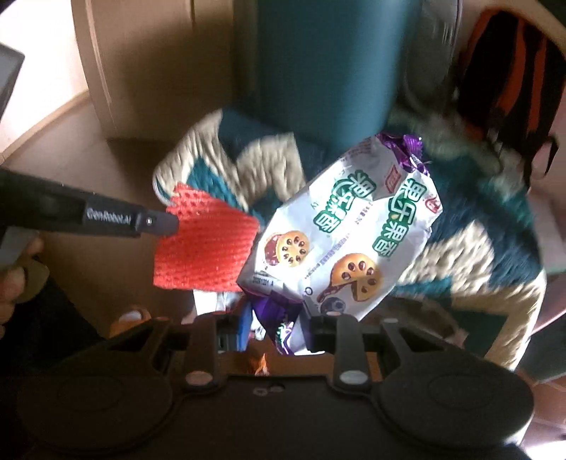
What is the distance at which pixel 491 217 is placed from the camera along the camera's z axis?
0.284 m

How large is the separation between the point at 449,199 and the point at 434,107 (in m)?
0.235

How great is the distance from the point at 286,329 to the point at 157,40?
2.999ft

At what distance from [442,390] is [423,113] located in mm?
502

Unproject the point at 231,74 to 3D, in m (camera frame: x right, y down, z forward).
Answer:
(-0.131, -0.509, 0.697)

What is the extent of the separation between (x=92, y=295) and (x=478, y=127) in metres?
1.007

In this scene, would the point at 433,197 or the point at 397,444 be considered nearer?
the point at 397,444

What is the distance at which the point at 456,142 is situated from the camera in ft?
1.215

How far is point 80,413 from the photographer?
0.119 ft

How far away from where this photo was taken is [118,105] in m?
0.878

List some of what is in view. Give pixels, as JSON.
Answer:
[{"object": "white snack bag", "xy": [347, 233]}, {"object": "orange slipper", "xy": [130, 316]}]

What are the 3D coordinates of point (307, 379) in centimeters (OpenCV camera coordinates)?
(0.8, 3.4, 5.9)

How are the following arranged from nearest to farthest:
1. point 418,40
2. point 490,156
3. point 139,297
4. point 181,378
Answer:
point 181,378 < point 418,40 < point 490,156 < point 139,297

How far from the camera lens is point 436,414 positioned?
4.0 cm

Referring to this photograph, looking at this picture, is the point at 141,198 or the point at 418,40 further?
the point at 141,198

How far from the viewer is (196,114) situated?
0.844 metres

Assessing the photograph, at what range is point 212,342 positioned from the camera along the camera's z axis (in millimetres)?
75

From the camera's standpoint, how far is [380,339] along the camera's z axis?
0.080 meters
